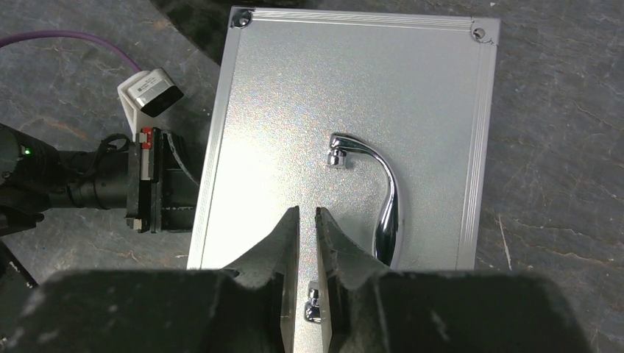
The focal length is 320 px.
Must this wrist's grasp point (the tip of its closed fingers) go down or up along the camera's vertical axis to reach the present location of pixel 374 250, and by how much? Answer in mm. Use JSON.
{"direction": "down", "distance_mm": 20}

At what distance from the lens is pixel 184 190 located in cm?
31.8

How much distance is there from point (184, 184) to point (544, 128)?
360mm

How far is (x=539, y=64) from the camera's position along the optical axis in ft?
1.033

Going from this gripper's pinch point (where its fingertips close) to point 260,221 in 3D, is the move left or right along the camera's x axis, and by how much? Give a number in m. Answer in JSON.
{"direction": "left", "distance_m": 0.026}

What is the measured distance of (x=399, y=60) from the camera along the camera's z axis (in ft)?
0.581

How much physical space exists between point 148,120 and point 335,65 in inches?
8.69

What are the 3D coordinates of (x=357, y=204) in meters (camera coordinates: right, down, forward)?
(0.026, 0.015, 0.172)

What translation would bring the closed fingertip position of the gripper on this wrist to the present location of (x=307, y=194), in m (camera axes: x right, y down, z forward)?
(0.000, -0.007, 0.028)

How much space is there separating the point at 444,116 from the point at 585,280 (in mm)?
253

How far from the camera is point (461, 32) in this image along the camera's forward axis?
17.4cm

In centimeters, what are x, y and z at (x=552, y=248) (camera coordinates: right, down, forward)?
(22.9, 6.7, 29.8)

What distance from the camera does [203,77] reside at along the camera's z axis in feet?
1.218

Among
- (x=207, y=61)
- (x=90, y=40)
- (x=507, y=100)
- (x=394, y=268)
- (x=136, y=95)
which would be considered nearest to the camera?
(x=394, y=268)

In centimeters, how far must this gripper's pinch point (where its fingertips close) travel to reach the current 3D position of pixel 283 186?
3.6

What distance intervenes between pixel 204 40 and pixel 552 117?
0.378m

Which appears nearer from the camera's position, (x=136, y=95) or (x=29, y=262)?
(x=136, y=95)

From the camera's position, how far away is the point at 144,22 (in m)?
0.391

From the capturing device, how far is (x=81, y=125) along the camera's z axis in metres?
0.391

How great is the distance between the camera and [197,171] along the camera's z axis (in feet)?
1.182

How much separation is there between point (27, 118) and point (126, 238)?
212mm

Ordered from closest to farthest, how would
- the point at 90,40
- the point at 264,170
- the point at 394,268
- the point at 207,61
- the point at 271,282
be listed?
the point at 271,282 → the point at 394,268 → the point at 264,170 → the point at 207,61 → the point at 90,40

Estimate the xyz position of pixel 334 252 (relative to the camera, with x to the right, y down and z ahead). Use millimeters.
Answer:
(7, 21, 91)

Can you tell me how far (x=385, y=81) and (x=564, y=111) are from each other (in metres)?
0.243

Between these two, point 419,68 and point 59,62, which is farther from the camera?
point 59,62

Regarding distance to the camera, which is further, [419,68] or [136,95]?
[136,95]

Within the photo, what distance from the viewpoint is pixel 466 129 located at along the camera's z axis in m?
0.168
